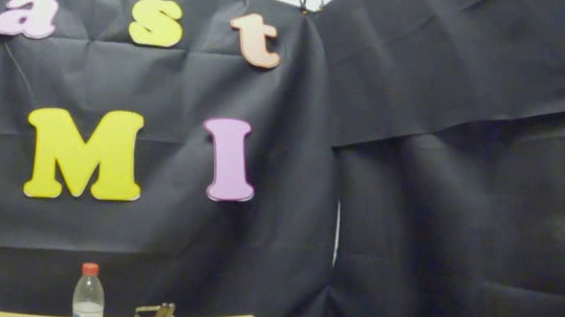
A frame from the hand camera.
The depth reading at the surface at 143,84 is 1016 mm.
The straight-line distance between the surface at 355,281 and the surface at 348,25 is 1118 mm.
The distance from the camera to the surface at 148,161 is 975 mm.
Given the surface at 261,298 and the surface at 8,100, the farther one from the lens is the surface at 261,298.
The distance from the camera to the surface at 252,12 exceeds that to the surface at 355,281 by 245 mm.
